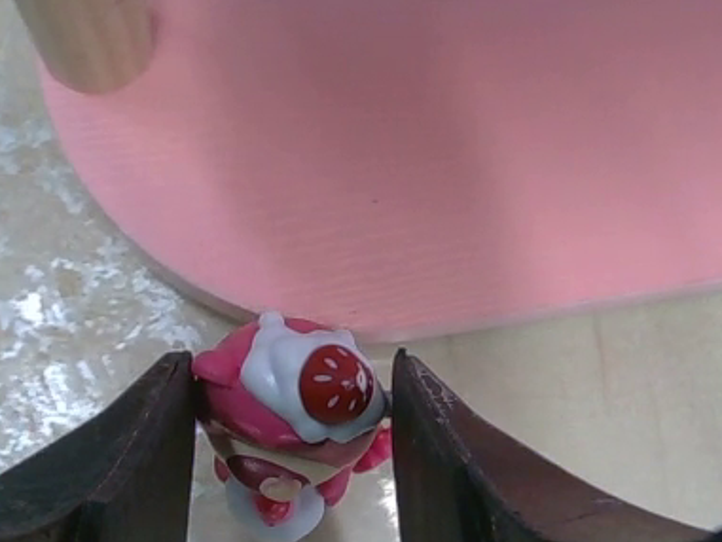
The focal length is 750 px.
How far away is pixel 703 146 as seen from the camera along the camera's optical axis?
213 mm

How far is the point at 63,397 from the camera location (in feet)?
0.64

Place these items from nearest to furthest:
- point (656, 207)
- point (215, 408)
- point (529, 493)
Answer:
point (529, 493) → point (215, 408) → point (656, 207)

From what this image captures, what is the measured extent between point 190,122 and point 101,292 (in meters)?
0.06

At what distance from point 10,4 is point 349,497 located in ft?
0.59

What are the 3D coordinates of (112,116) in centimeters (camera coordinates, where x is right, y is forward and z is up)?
(-6.4, 18.9, 4.0)

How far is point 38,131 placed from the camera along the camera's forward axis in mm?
215

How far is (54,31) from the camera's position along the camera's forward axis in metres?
0.17

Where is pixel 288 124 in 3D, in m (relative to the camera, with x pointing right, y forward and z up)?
(-0.019, 0.196, 0.039)

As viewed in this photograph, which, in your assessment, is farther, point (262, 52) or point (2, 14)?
point (2, 14)

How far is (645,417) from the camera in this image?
0.22m

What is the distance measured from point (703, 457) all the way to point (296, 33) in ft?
0.54

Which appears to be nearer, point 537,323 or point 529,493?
point 529,493

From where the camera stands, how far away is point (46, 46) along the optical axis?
0.17 m

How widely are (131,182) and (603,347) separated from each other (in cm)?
14.1

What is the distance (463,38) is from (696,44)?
0.226 ft

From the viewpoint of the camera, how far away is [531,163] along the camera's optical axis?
0.668 feet

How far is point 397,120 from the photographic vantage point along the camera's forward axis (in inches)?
7.92

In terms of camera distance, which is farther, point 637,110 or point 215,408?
point 637,110

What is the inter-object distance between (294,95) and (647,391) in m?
0.13

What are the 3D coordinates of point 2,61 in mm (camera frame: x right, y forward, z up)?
(-109, 219, 64)

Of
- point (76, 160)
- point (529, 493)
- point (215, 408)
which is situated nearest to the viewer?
point (529, 493)

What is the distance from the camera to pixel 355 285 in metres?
0.19
